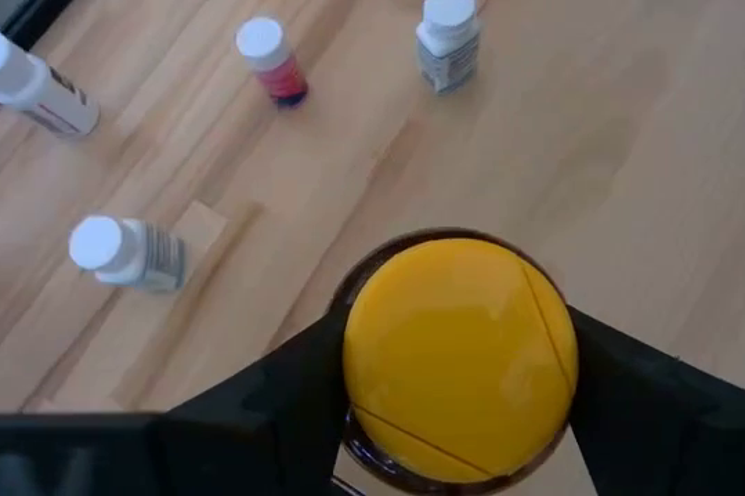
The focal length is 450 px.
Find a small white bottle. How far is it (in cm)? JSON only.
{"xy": [448, 29], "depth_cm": 34.7}
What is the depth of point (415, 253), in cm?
10.0
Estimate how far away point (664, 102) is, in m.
0.245
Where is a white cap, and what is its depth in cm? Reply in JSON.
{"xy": [261, 42], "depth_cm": 35.3}
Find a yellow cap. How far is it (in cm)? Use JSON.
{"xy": [460, 344], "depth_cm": 9.0}
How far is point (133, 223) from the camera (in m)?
0.334
